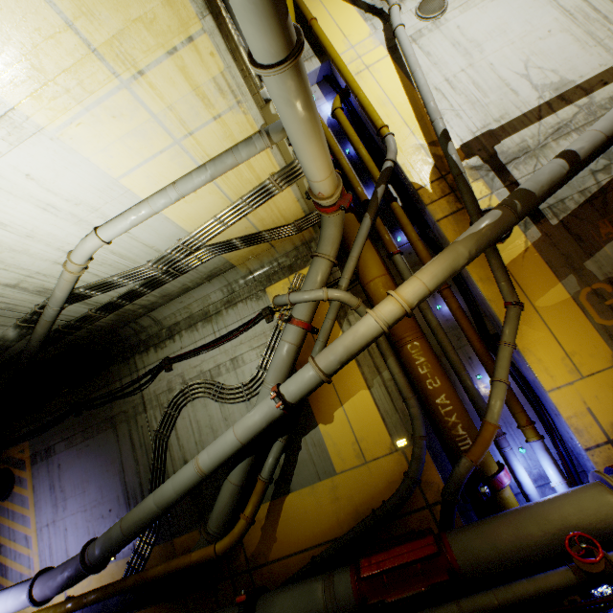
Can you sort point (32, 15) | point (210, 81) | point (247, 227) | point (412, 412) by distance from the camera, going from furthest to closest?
1. point (247, 227)
2. point (412, 412)
3. point (210, 81)
4. point (32, 15)

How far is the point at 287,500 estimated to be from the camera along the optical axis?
6.47m

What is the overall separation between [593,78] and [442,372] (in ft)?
24.0

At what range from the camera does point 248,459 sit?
6184mm

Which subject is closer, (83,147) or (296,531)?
(83,147)

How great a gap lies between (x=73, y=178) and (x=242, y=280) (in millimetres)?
4225

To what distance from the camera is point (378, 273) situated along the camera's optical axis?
267 inches

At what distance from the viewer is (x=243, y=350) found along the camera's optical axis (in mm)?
7523

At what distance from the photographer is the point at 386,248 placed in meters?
7.22

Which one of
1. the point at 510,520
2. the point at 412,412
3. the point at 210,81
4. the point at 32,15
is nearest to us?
the point at 32,15

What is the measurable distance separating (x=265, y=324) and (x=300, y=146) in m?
4.25

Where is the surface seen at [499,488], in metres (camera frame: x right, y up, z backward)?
(3.32, -3.13, -5.27)

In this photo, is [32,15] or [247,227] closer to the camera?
[32,15]

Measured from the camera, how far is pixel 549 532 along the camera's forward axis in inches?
168

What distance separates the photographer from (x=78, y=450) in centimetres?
816

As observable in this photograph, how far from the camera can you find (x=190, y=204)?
5.26 metres

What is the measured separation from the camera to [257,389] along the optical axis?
720 cm

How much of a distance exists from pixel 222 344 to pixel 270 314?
56.6 inches

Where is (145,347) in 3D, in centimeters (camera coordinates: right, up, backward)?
(-439, -111, -833)

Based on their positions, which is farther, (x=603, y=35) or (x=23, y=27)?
(x=603, y=35)

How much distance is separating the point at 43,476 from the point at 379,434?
9043mm

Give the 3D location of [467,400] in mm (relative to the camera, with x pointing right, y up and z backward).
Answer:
(3361, -1965, -6383)

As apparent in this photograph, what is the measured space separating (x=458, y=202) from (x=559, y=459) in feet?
18.0
